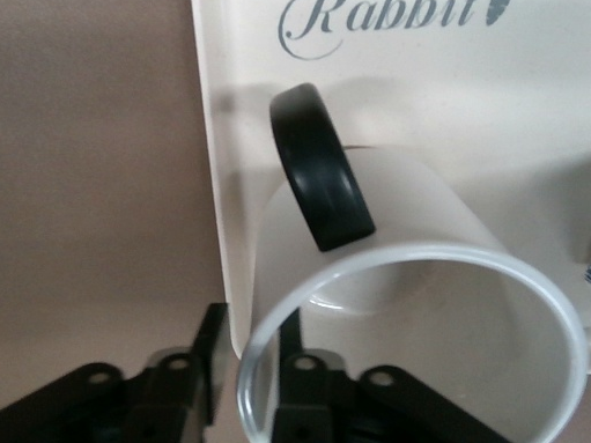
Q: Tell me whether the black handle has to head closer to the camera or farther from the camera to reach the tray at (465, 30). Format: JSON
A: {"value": "farther"}
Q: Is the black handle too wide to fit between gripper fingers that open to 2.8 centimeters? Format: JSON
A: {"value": false}
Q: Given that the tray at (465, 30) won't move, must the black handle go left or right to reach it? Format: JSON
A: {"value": "right"}
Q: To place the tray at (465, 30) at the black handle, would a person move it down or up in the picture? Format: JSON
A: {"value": "down"}
